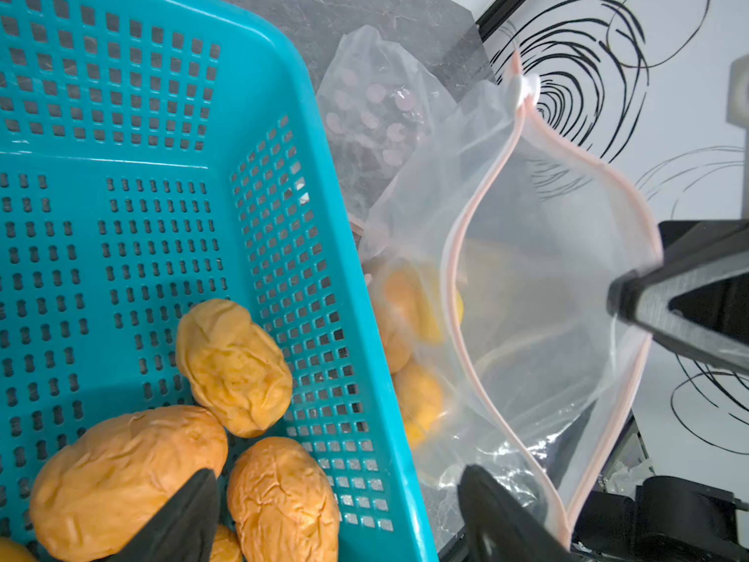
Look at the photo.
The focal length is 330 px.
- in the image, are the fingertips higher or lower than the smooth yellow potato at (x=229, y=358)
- In the image, the fingertips appear lower than the smooth yellow potato at (x=229, y=358).
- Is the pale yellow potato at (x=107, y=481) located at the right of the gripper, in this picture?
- Nope.
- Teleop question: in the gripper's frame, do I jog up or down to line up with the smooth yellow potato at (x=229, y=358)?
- Move the gripper down.
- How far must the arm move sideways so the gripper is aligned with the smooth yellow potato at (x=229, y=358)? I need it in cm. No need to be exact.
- Just about 6 centimetres left.
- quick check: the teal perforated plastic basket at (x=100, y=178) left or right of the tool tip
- The teal perforated plastic basket at (x=100, y=178)? left.
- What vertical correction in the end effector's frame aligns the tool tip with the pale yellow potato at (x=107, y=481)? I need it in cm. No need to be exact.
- Go 5 centimetres down.
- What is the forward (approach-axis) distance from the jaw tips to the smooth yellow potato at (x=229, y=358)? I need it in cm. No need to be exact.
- I'd say 10 centimetres.
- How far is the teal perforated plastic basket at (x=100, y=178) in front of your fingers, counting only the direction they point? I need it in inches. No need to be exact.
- Around 7 inches forward.
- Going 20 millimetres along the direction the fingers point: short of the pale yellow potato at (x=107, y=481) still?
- Yep.
